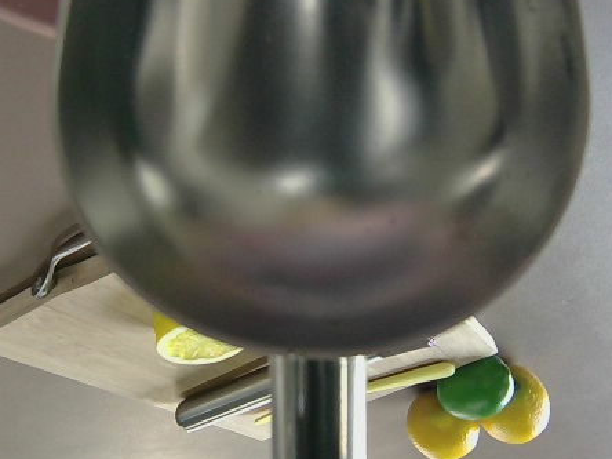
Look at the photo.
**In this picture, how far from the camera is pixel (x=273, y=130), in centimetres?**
9.7 cm

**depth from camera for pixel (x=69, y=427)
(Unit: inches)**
21.6 in

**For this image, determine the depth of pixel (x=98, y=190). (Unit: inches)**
4.0 in

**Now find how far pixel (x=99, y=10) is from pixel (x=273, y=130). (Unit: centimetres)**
3.6 cm

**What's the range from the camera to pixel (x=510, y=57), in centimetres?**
11.0 cm

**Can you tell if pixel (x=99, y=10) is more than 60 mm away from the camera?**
yes

